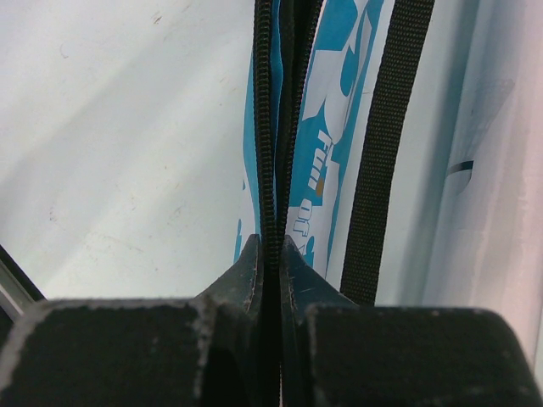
> What's the camera depth reading for pixel (159, 128), in cm?
28.8 cm
> What's the 3D distance pixel (217, 41) to pixel (464, 180), in cm?
23.6 cm
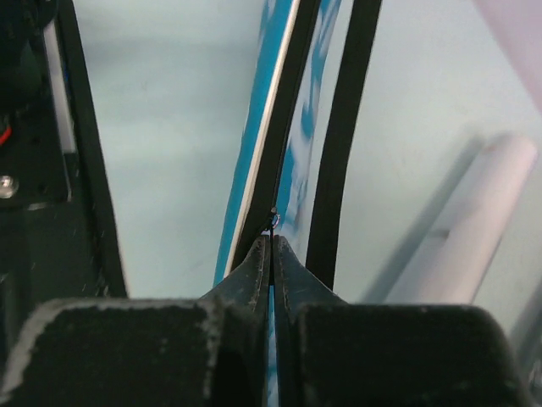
> What's the camera depth reading for pixel (21, 315), in cm?
22.0 cm
> What's the 3D distance pixel (392, 75) to pixel (21, 315), in cm?
49.1 cm
